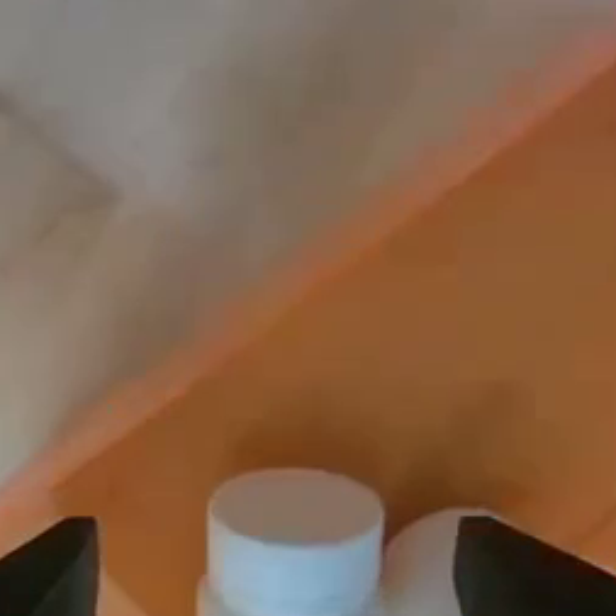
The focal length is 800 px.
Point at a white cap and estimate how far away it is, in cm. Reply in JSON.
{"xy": [298, 517], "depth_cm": 15.4}
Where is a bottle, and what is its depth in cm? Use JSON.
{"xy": [286, 595], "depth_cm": 14.8}
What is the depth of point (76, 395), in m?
0.18
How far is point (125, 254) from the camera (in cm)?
17.0
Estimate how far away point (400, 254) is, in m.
0.17
